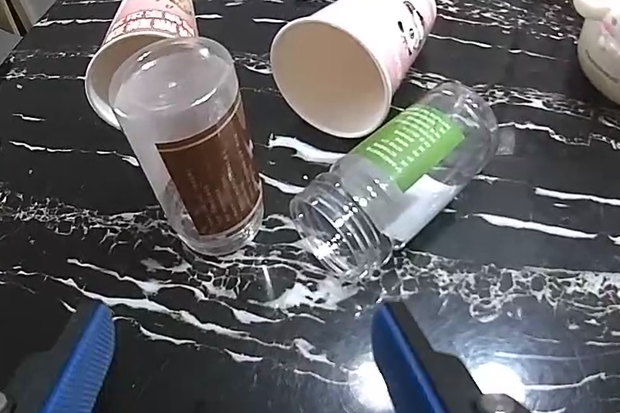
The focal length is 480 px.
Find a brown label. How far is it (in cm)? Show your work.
Location: (212, 168)
Opposite edges: (177, 190), (252, 155)
Size in the image = sqrt((252 - 177)^2 + (190 - 155)^2) = 83 px
Physical size ≈ 4.2 cm
Distance = focal length * physical size / size in the image = 480 * 4.2 / 83 = 24.3 cm
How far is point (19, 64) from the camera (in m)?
0.472
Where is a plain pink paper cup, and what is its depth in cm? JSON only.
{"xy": [341, 64], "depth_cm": 29.0}
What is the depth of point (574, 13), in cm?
38.4
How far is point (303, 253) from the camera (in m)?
0.280
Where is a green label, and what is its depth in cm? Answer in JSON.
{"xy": [418, 137], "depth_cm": 24.2}
